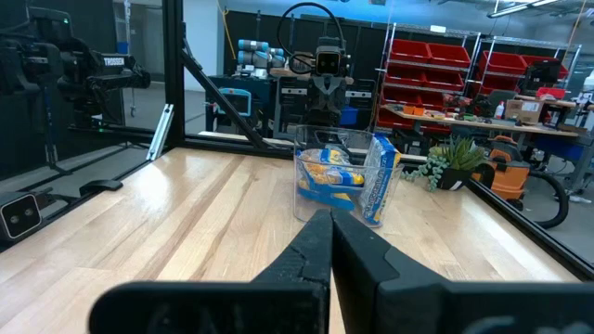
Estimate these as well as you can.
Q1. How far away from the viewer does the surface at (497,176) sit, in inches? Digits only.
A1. 103

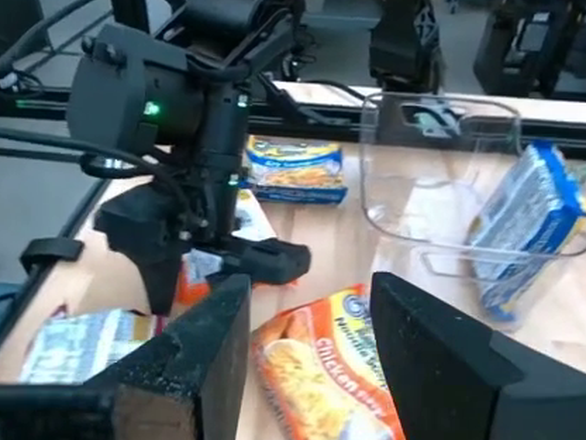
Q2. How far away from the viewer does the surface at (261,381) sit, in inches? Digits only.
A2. 14

